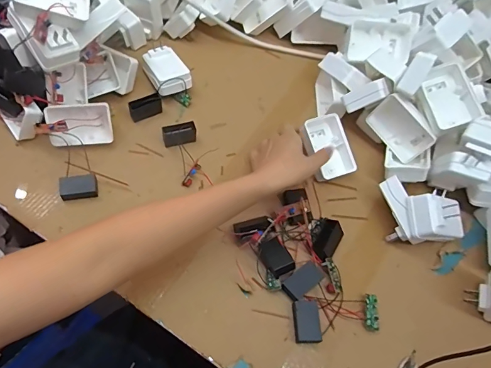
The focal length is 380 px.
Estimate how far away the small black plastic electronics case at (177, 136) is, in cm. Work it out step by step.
Opposite edges: (162, 138), (196, 131)
Physical span: about 5.2 cm
Apparent span = sqrt((196 - 162)^2 + (138 - 131)^2) = 35 px
Depth = focal length * physical span / apparent span = 380 * 5.2 / 35 = 56.5 cm
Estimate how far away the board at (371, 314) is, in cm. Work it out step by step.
Opposite edges: (371, 294), (371, 331)
Physical span: about 4.6 cm
Apparent span = 331 - 294 = 37 px
Depth = focal length * physical span / apparent span = 380 * 4.6 / 37 = 47.2 cm
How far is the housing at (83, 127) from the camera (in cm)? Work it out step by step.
Opposite edges: (45, 122), (111, 118)
Physical span: about 9.6 cm
Apparent span = sqrt((111 - 45)^2 + (122 - 118)^2) = 66 px
Depth = focal length * physical span / apparent span = 380 * 9.6 / 66 = 55.3 cm
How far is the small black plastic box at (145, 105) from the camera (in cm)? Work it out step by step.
Opposite edges: (129, 113), (161, 101)
Physical span: about 5.4 cm
Apparent span = sqrt((161 - 129)^2 + (113 - 101)^2) = 34 px
Depth = focal length * physical span / apparent span = 380 * 5.4 / 34 = 60.4 cm
